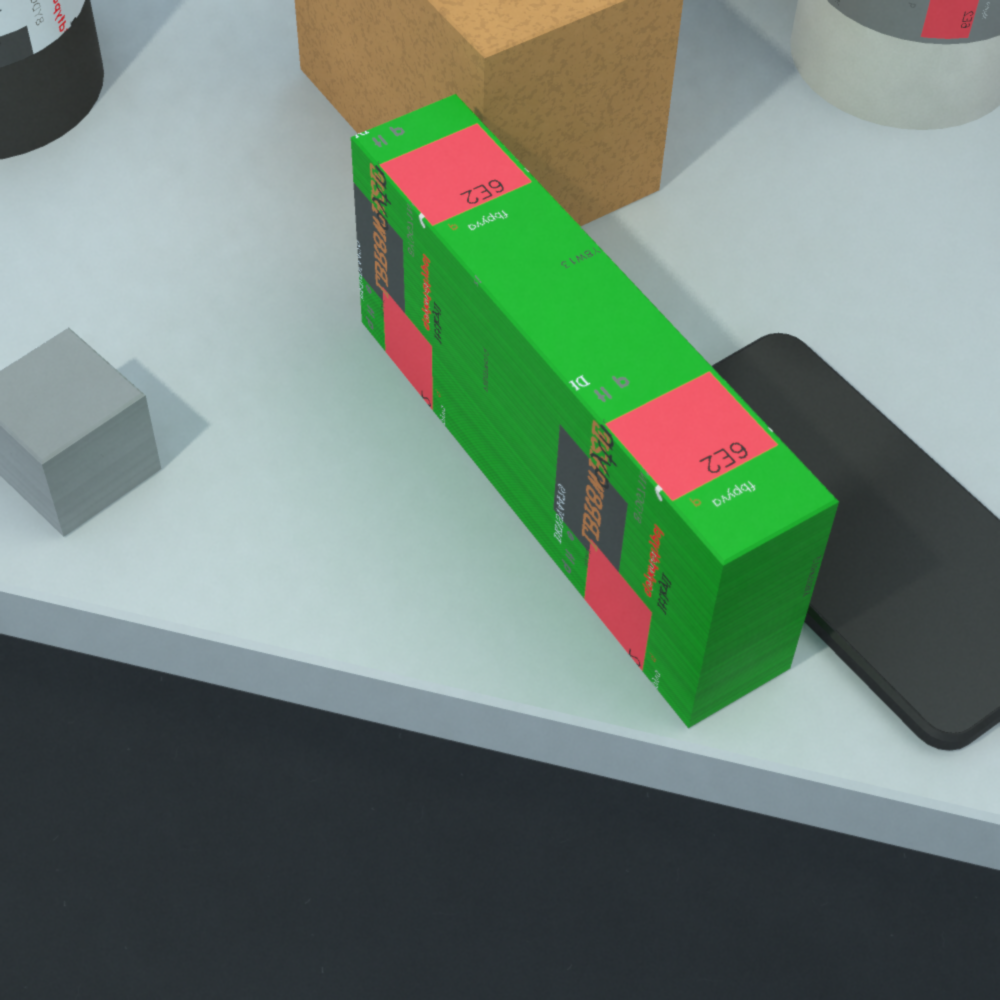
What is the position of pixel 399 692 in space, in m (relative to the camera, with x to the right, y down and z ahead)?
(-0.030, 0.057, 0.525)

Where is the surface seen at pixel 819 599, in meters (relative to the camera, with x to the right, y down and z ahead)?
(0.095, 0.030, 0.530)

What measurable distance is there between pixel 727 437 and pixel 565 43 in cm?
16.0

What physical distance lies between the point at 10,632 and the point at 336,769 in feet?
2.293

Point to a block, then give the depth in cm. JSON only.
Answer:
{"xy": [72, 431], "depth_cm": 52.4}

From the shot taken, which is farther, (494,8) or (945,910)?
(945,910)

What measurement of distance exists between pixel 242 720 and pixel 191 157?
677 mm

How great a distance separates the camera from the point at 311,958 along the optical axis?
1158 millimetres

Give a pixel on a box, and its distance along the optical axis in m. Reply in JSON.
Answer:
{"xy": [587, 410], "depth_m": 0.475}

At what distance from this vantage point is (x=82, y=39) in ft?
2.109

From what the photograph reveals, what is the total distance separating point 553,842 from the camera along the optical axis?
3.971ft

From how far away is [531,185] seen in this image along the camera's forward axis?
524mm

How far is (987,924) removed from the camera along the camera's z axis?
118.2 cm

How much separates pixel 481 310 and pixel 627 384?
0.054m

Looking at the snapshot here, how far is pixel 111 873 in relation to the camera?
1.190 meters

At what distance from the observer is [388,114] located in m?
0.625

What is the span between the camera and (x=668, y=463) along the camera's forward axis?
0.464m

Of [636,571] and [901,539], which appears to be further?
[901,539]

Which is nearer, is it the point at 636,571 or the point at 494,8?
the point at 636,571
